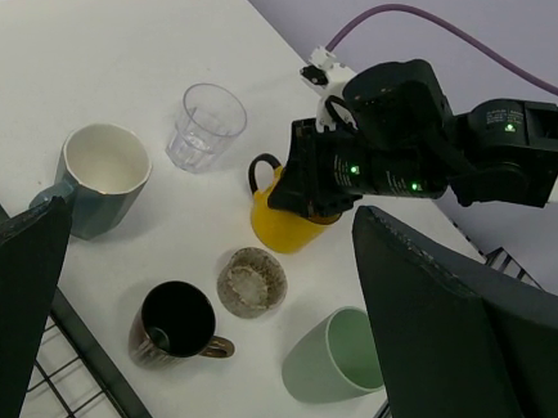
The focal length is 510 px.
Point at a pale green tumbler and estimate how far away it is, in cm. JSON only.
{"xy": [332, 365], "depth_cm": 44.6}
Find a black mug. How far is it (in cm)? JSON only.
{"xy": [172, 329], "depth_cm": 48.2}
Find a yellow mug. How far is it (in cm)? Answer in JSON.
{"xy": [280, 230], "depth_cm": 59.9}
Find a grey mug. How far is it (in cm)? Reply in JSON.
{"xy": [104, 169], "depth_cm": 50.6}
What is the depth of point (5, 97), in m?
0.59
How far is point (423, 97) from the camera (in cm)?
38.8
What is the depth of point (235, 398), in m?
0.50
